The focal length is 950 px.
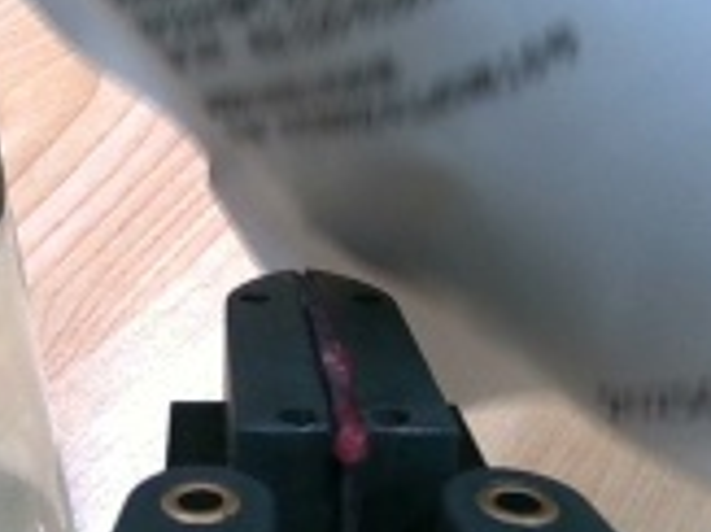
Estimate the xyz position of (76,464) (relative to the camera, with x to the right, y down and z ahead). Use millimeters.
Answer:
(-48, 34, 158)

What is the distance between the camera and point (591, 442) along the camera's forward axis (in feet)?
0.566

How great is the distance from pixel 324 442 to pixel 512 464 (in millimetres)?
93

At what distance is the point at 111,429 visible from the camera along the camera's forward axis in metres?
0.164

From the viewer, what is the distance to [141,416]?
0.549 ft

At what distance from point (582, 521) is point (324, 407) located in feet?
0.076

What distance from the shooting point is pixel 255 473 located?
79 mm

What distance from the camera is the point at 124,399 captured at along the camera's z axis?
17.0 cm

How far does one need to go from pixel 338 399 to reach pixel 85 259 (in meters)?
0.128

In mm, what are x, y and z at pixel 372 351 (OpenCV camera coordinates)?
(1, 8, 92)

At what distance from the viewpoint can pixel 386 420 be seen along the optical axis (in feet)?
0.270

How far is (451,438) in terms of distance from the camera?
81 millimetres

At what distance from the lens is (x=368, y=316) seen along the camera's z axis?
0.324 feet

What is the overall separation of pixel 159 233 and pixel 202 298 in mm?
24

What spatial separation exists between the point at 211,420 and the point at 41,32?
217mm

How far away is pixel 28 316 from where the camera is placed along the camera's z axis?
18.1 cm

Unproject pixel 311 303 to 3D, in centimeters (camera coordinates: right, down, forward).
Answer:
(-0.5, 0.4, 10.4)
